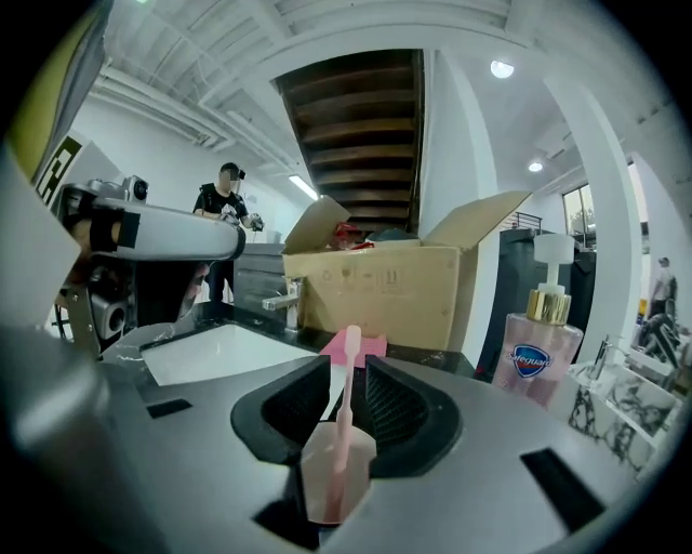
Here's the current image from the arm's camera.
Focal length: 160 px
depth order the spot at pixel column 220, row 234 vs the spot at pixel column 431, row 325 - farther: the spot at pixel column 431, row 325
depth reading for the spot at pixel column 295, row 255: 19 in
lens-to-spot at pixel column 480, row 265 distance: 20 in
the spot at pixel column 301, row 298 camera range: 18 in
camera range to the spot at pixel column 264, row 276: 33 in
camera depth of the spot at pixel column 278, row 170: 95 in
